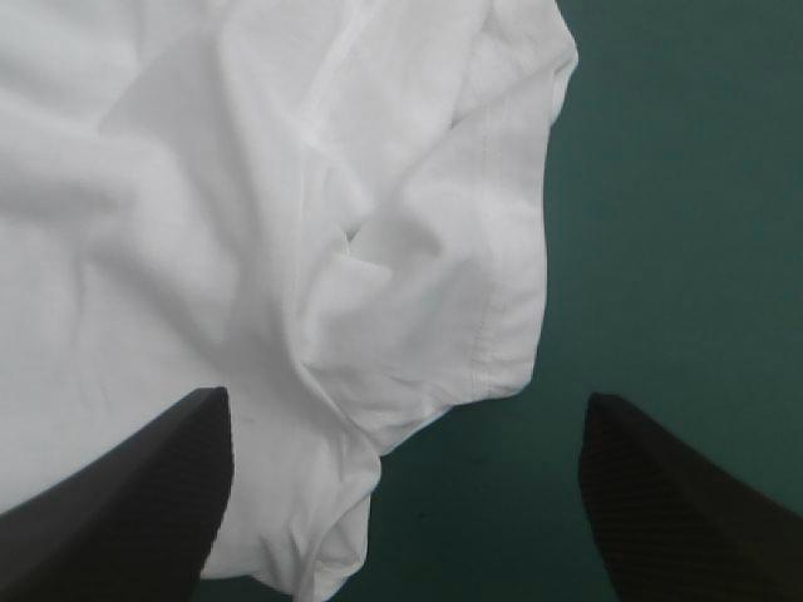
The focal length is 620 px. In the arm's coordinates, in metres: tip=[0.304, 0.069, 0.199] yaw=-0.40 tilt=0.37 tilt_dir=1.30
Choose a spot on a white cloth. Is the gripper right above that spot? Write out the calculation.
White cloth: at (271, 200)
Going straight down, the gripper lands at: (415, 359)
Error right in the image ≈ -0.055 m
Error up in the image ≈ 0.058 m
Image right, in the arm's axes = (cos(yaw), sin(yaw)) = (cos(-0.40), sin(-0.40)) = (0.921, -0.389)
Image up, in the arm's axes = (-sin(yaw), cos(yaw)) = (0.389, 0.921)
Move = error right · image right + error up · image up = -0.055 · (0.921, -0.389) + 0.058 · (0.389, 0.921) = (-0.028, 0.075) m
New position = tip + move = (0.304, 0.069) + (-0.028, 0.075) = (0.276, 0.144) m
Length of the move = √((-0.028)² + 0.075²) = 0.080 m
Lined up (within 0.02 m)? 0.080 ≥ 0.02, so no
